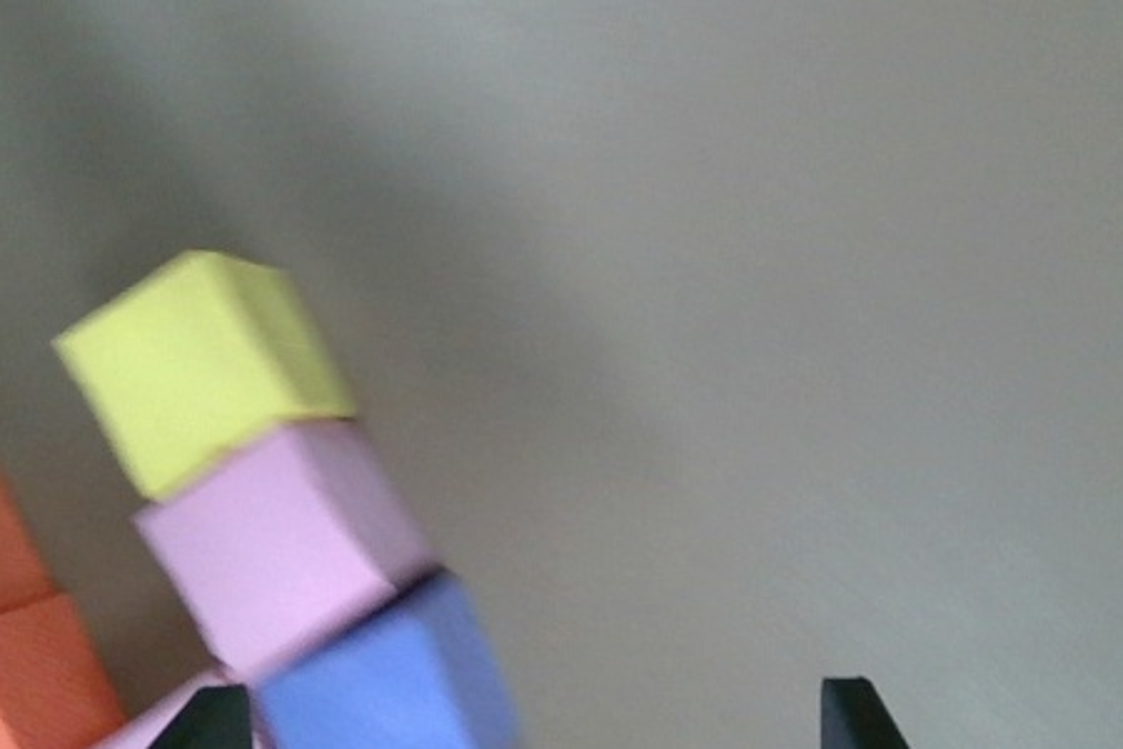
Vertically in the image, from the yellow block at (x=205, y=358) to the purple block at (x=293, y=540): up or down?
Down.
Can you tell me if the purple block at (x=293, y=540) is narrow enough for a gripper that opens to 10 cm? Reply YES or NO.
YES.
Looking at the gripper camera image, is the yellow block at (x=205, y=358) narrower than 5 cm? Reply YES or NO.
NO.
